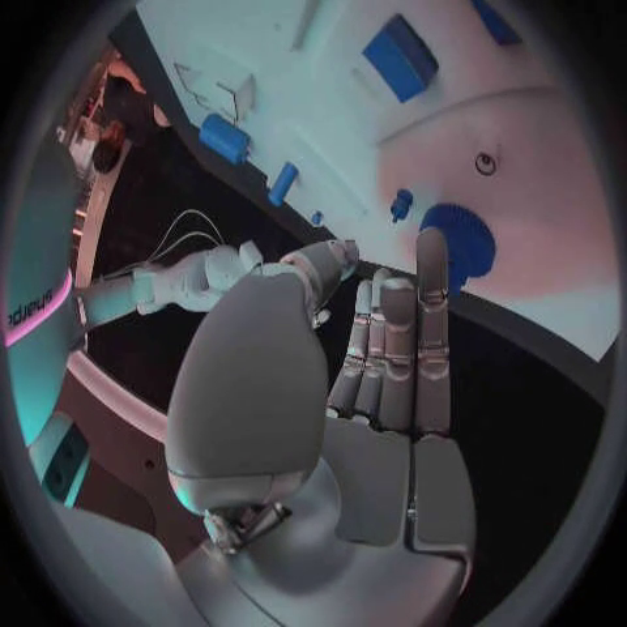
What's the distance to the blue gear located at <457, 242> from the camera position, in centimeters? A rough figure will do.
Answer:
9
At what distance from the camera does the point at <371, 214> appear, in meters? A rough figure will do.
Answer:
0.17
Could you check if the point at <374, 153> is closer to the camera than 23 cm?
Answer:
Yep.
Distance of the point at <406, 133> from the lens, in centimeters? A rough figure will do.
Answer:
7
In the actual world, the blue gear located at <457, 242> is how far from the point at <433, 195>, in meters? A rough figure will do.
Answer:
0.03
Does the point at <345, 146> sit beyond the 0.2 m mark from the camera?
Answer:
Nope.
